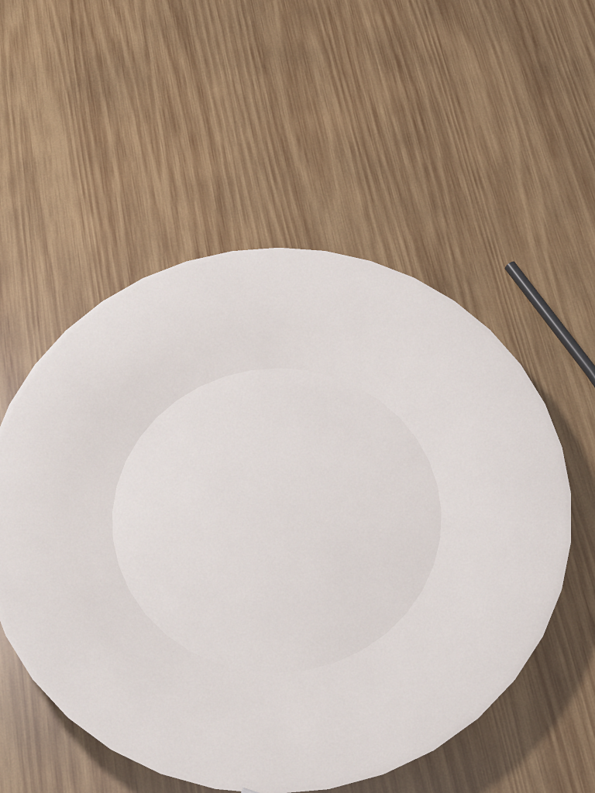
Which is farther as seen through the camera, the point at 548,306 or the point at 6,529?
the point at 548,306

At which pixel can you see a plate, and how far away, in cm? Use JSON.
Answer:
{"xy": [278, 520], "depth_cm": 58.1}

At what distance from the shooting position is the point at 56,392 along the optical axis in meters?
0.594

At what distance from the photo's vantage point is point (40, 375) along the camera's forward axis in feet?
1.947

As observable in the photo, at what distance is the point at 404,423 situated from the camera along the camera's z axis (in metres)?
0.602

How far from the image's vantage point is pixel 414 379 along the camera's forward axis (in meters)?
0.606

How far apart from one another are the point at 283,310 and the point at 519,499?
136 mm

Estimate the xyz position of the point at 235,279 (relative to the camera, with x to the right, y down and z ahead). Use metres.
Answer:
(-0.028, -0.052, 0.619)

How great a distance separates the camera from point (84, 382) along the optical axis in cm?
59.9

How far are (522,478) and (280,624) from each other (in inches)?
4.63

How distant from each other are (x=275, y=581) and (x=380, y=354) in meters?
0.114

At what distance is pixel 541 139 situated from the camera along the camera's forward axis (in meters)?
0.678

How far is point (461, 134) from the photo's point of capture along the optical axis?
68.0 centimetres

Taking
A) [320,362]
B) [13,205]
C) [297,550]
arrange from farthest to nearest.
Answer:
[13,205]
[320,362]
[297,550]

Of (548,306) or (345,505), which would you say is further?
(548,306)

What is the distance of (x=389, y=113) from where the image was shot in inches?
27.03

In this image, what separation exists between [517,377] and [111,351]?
177 mm

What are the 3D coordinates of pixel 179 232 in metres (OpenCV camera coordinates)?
(-0.056, -0.078, 0.655)
